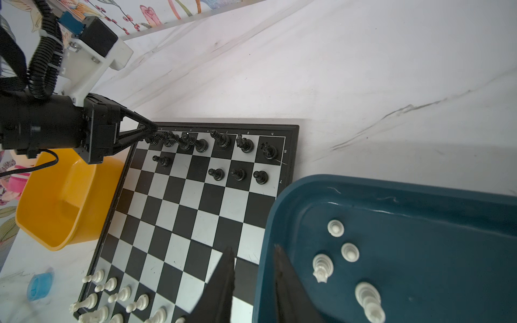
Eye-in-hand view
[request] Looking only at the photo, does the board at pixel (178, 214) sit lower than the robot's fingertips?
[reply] No
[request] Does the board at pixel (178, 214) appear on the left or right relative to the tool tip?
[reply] Left
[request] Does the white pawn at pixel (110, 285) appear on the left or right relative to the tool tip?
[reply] Left
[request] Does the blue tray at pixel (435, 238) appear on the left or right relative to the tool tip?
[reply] Right
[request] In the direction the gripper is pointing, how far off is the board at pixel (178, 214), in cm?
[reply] 13.6 cm
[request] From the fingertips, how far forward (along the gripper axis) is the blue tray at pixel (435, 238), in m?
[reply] 0.050 m
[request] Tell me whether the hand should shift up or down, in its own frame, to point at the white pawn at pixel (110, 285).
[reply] Down
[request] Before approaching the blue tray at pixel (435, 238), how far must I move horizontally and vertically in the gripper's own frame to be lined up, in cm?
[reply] Right 16.7 cm, then down 5.0 cm
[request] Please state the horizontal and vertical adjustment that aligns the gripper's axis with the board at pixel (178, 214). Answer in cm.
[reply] Left 10.3 cm, then down 10.5 cm
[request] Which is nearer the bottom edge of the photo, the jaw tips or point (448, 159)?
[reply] The jaw tips
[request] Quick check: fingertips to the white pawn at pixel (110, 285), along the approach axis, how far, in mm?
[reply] 97 mm
